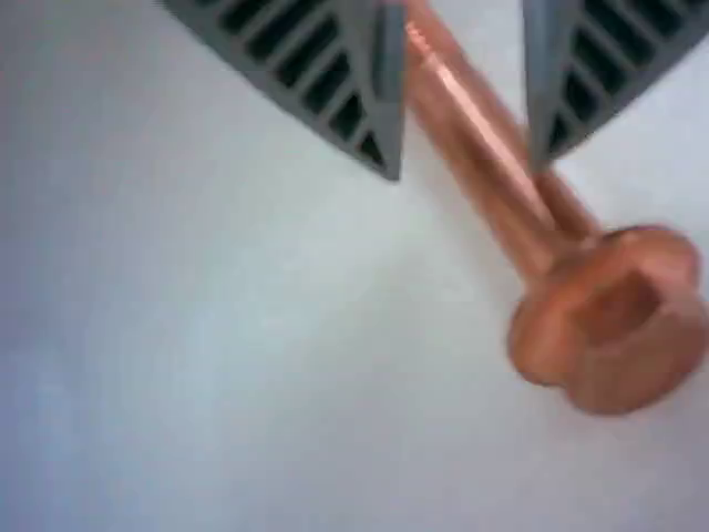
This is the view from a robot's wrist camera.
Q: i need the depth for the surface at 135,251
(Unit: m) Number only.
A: 0.139
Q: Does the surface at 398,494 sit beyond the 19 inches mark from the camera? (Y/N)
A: N.
